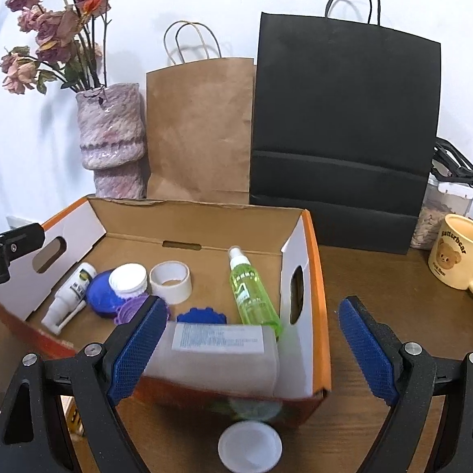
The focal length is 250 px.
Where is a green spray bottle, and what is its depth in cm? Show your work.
Position in the image: (251, 295)
Edges: (235, 302), (265, 288)
Size in the image = sqrt((265 - 235)^2 + (302 - 288)^2) = 33 px
Actual size ≈ 3.0 cm
Distance = focal length * actual size / size in the image = 250 * 3.0 / 33 = 22.7 cm
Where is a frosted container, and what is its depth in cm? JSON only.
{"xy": [216, 354], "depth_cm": 13.0}
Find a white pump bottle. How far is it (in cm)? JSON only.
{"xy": [70, 295], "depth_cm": 20.5}
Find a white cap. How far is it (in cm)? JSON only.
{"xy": [128, 278], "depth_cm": 22.3}
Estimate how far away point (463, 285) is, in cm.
24.9
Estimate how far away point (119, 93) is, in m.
0.324
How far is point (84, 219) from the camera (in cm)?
30.6
